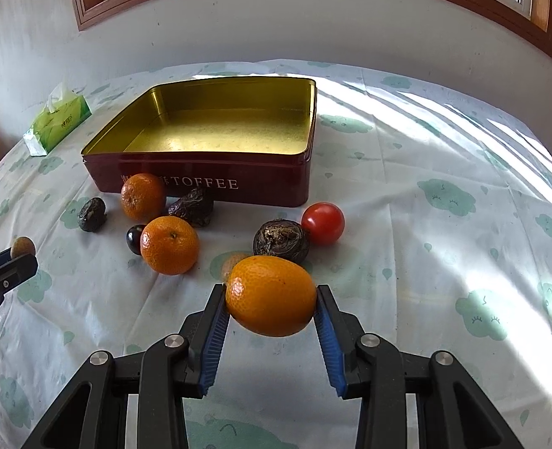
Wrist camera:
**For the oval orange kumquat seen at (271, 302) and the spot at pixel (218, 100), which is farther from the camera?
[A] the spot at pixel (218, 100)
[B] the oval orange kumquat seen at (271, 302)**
[A]

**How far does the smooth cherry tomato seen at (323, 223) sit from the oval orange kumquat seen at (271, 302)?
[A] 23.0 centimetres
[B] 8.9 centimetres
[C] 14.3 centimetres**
[B]

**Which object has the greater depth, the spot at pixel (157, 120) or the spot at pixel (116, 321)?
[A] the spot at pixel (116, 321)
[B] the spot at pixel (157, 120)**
[B]

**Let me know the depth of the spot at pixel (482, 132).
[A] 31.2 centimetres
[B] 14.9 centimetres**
[A]

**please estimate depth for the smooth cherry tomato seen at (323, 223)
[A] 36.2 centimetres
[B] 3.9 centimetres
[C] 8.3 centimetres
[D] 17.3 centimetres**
[D]

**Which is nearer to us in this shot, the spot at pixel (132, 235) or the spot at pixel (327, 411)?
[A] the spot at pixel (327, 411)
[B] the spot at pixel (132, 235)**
[A]

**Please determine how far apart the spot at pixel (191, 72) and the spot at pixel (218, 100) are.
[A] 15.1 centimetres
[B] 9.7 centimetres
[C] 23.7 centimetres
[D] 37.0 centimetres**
[C]

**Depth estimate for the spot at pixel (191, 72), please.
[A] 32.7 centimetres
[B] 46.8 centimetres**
[B]

